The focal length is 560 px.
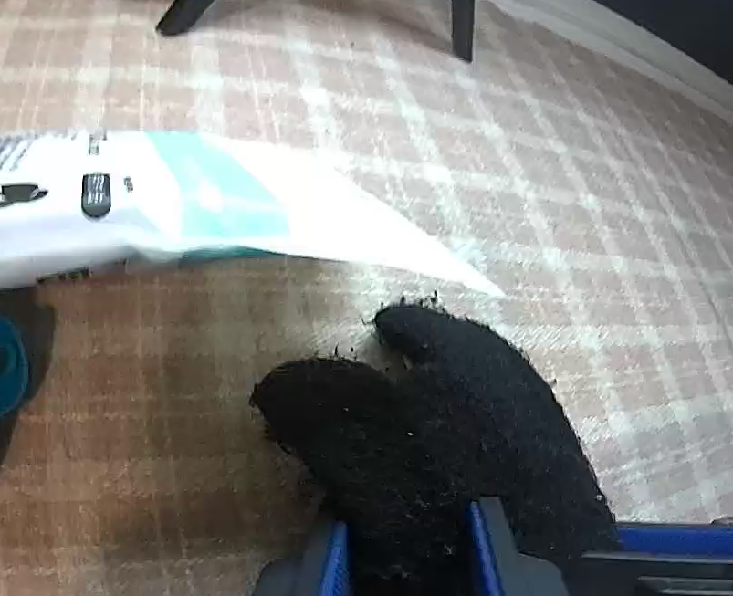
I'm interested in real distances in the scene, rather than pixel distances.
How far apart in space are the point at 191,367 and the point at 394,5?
269mm

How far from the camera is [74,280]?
150 mm

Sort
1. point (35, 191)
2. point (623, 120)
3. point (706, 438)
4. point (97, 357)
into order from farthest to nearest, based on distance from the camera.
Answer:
1. point (623, 120)
2. point (706, 438)
3. point (97, 357)
4. point (35, 191)

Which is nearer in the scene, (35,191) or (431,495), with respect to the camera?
(35,191)

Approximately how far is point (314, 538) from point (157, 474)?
53mm

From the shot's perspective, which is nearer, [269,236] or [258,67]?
[269,236]

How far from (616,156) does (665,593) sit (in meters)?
0.294

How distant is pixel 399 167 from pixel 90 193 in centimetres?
15.9

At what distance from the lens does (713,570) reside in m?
0.096

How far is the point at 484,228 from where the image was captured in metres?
0.231

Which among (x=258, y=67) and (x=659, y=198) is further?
(x=659, y=198)

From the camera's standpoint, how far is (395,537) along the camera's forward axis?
4.14 inches

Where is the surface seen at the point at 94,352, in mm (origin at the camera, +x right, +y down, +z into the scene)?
(-75, 13, 141)

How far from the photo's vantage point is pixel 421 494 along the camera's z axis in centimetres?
11.2

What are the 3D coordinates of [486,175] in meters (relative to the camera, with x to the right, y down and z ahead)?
(0.054, -0.057, 0.251)

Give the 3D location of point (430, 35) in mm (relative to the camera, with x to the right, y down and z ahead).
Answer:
(35, -159, 311)

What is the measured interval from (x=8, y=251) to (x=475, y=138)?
23.0 cm

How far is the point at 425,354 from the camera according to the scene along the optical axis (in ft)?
0.516

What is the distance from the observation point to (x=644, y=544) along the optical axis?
0.420 feet

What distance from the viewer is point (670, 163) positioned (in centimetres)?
36.5

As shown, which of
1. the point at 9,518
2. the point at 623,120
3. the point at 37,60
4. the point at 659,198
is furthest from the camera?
the point at 623,120

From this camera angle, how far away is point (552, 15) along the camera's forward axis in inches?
16.42

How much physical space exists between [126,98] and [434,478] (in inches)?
7.04
